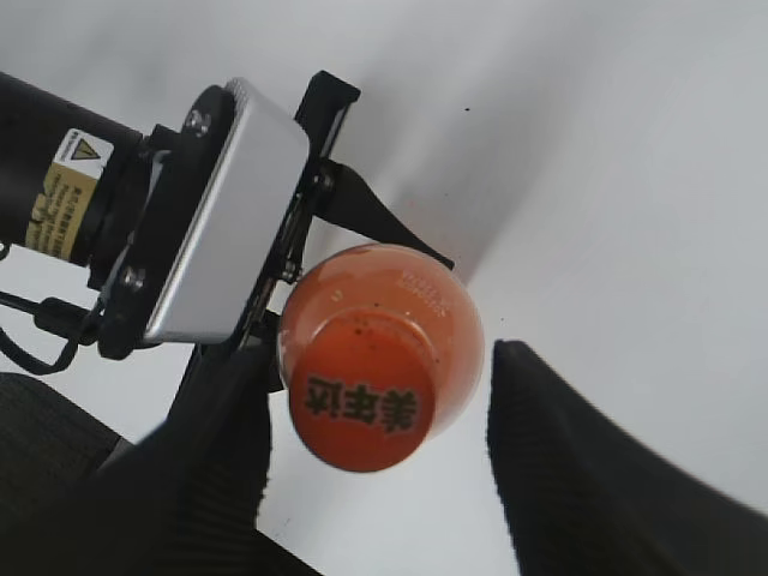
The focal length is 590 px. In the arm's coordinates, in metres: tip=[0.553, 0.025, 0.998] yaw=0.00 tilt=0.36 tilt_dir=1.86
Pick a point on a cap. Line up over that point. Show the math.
Cap: at (366, 403)
Where the gripper would land: (381, 389)
Gap right in the image ~ -0.003 m
Gap up in the image ~ -0.001 m
Image right, in the arm's axes = (cos(yaw), sin(yaw)) = (cos(0.00), sin(0.00)) = (1.000, 0.000)
Image up, in the arm's axes = (-sin(yaw), cos(yaw)) = (0.000, 1.000)
Move = gap right * image right + gap up * image up = -0.003 * (1.000, 0.000) + (-0.001) * (0.000, 1.000) = (-0.003, -0.001) m
Target = tip + move = (0.553, 0.025) + (-0.003, -0.001) = (0.550, 0.024) m
Length of the move = sqrt((-0.003)**2 + (-0.001)**2) = 0.003 m
Lined up to begin with (within 0.02 m)? 0.003 < 0.02, so yes
